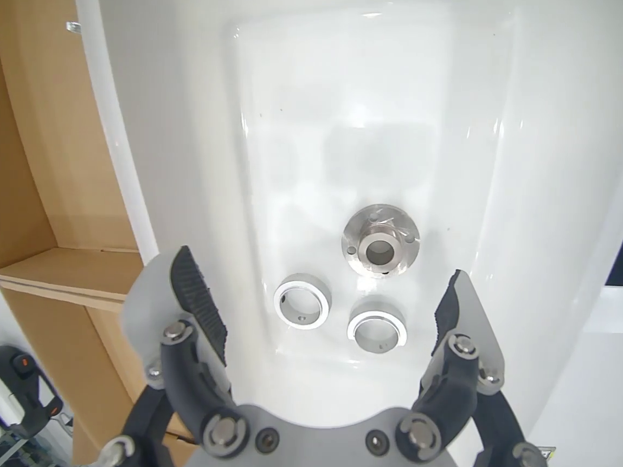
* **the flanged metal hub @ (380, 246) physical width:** 6cm
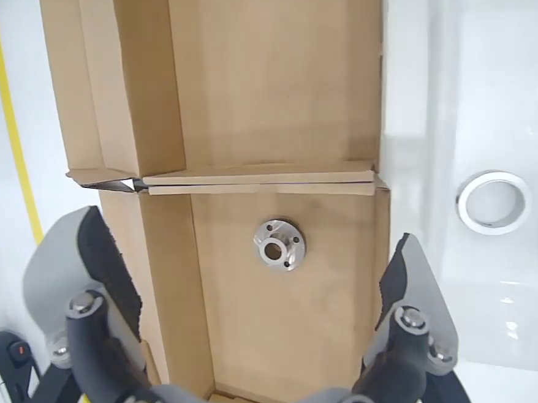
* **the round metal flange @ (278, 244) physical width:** 5cm
